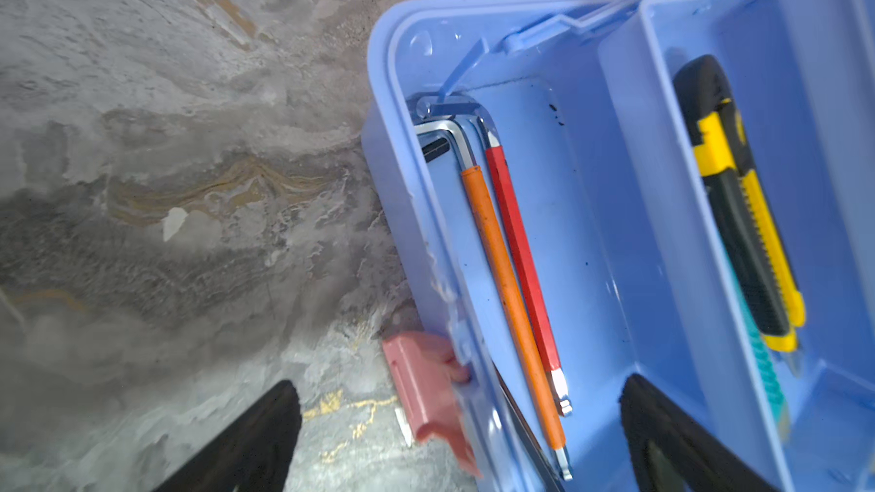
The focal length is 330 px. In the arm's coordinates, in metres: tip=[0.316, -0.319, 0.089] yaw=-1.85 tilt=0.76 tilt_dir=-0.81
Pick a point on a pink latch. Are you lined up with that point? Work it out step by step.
Pink latch: pixel (437, 407)
Spot straight below the gripper: (393, 349)
Error right in the picture ≈ 0.018 m
Error up in the picture ≈ -0.024 m
Picture right, in the arm's axes = (cos(yaw), sin(yaw)) = (cos(-1.85), sin(-1.85)) = (-0.276, -0.961)
Picture up, in the arm's axes = (-sin(yaw), cos(yaw)) = (0.961, -0.276)
Move = error right × picture right + error up × picture up = 0.018 × (-0.276, -0.961) + (-0.024) × (0.961, -0.276) = (-0.028, -0.011) m
Goal = tip + move = (0.316, -0.319) + (-0.028, -0.011) = (0.288, -0.330) m
Length of the move = √((-0.028)² + (-0.011)²) = 0.030 m
Lined up (within 0.02 m)? 0.030 ≥ 0.02, so no
